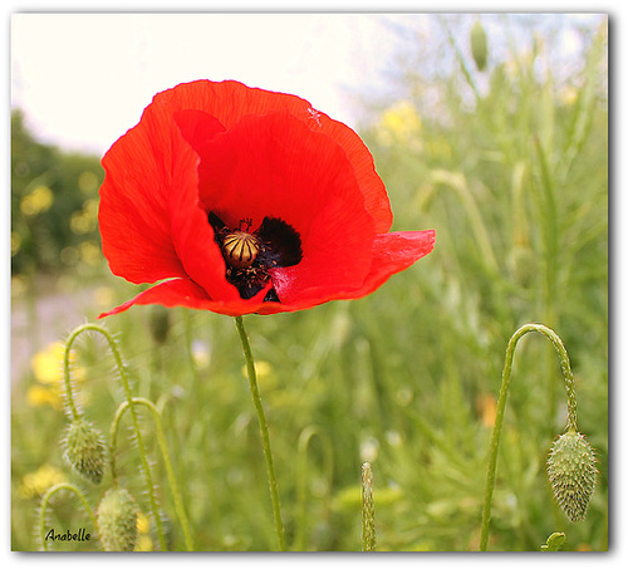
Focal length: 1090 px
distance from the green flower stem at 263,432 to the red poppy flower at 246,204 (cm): 6
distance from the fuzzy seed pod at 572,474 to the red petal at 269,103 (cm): 11
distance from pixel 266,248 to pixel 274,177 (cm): 2
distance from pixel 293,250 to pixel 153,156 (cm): 4
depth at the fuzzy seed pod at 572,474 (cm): 24
